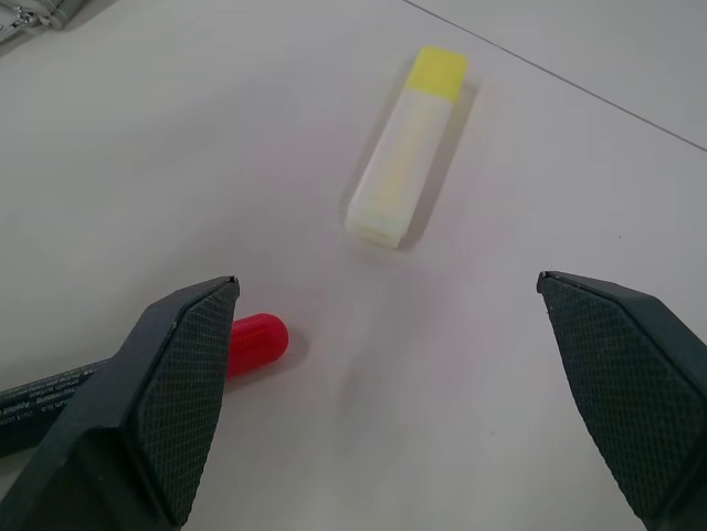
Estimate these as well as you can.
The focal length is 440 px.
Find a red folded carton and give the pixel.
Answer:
not in this picture
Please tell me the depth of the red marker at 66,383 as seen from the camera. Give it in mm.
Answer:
124 millimeters
